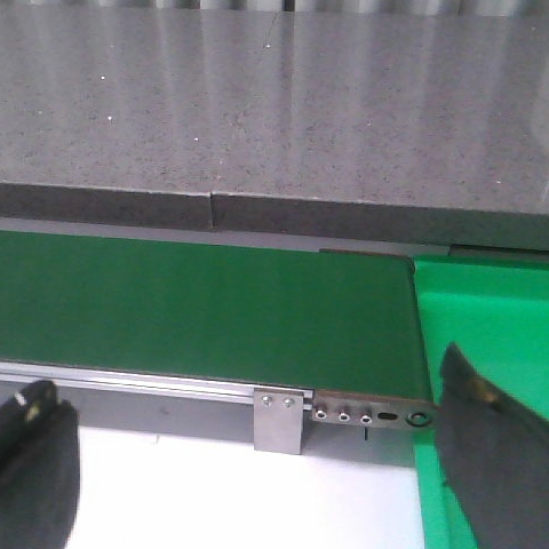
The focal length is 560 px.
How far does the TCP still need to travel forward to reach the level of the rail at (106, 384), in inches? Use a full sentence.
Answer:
Measured along the approach axis, the fingertips are short of the rail at (106, 384) by 9.4 inches.
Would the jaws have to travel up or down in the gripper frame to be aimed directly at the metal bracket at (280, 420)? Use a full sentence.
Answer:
In the end effector's frame, the vertical direction toward the metal bracket at (280, 420) is down.
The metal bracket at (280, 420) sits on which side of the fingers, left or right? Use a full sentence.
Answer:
For alignment with the metal bracket at (280, 420), the direction of travel is right.
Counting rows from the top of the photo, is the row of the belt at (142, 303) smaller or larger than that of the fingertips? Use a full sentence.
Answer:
The row number is smaller for the belt at (142, 303).
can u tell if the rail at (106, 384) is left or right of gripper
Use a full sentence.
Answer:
For alignment with the rail at (106, 384), the direction of travel is left.
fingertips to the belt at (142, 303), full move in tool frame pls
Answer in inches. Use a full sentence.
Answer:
The TCP reaches the belt at (142, 303) after a tool-frame translation of 3.2 inches to the left, 4.5 inches down and 11.8 inches forward.
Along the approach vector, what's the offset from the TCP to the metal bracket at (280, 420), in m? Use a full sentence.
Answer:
In the pointing direction, the distance still to close between the jaws and the metal bracket at (280, 420) is 0.228 metres.
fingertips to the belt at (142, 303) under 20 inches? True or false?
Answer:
true
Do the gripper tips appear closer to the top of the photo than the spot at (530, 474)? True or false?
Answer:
True.
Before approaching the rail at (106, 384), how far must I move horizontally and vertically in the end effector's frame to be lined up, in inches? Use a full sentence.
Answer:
The sideways and vertical offset from the gripper's axis to the rail at (106, 384) is 3.9 inches to the left and 5.8 inches down.
